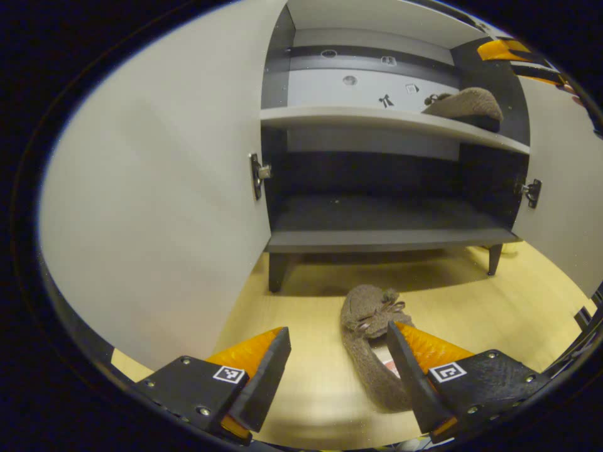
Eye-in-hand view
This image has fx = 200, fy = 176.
The z-distance from the camera to the open shoe cabinet seen at column 395, row 236 is 0.27 m.
The estimated depth of the pale wooden floor seen at column 494, row 301 from the camera is 0.22 m.
From the viewpoint of this photo, the point at column 183, row 223 is 0.12 m away.
Of the point at column 359, row 304 and the point at column 205, row 306, the more remote from the camera is the point at column 359, row 304.
The distance from the camera to the point at column 476, row 314 is 0.21 m.
The scene depth at the point at column 460, row 302 is 0.25 m.
